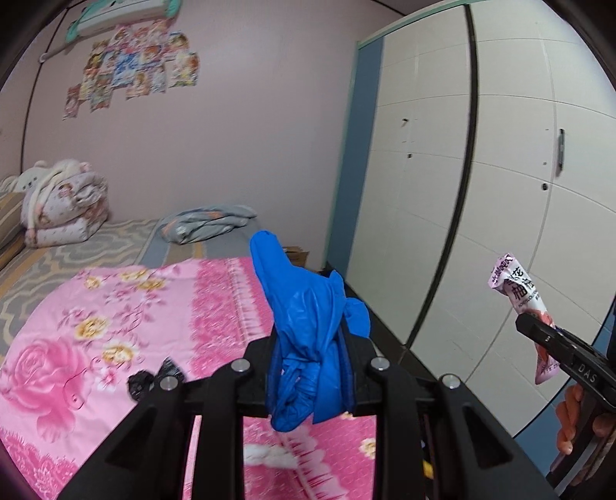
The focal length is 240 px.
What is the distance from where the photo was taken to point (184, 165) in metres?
1.407

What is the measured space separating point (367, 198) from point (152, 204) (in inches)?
59.93

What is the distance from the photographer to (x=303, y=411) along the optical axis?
87 mm

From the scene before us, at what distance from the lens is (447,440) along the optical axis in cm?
4.3

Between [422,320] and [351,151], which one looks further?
[351,151]

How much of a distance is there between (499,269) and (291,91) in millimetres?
1784

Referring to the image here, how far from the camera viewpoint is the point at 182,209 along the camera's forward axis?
5.023ft

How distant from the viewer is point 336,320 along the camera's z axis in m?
0.103

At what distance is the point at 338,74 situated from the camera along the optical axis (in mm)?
1422

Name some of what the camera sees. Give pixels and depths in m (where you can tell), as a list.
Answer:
- folded floral quilt (65, 207)
- crumpled blue glove (304, 327): 0.099 m
- white wardrobe (500, 173): 0.606 m
- pink floral blanket (115, 327): 0.432 m
- sachet (519, 292)
- small black wrapper (154, 379)

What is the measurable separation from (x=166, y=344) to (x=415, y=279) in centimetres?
106.6

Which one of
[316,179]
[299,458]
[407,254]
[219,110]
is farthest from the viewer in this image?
[316,179]

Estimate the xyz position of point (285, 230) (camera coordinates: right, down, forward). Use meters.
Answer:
(-0.176, -0.248, 1.855)

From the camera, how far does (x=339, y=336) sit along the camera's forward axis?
97 millimetres

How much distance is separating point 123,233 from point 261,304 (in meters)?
1.175

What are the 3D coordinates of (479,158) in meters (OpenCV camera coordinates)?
(0.673, -0.409, 0.684)

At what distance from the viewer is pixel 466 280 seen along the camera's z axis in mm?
798

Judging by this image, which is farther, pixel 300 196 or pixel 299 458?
pixel 300 196
